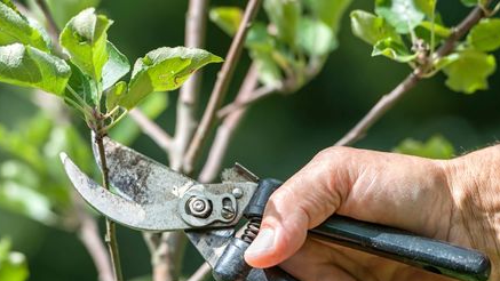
<question>How long is the green leaf at (x=160, y=73) at its longest point in centimetres? Round it. Tell me briefly.</question>
<answer>I make the green leaf at (x=160, y=73) about 5 centimeters.</answer>
<question>At what distance from the camera does the pruning shears at (x=232, y=237) appear in centimetres? Round it. Tell me briefly.</question>
<answer>The pruning shears at (x=232, y=237) sits about 79 centimeters away.</answer>
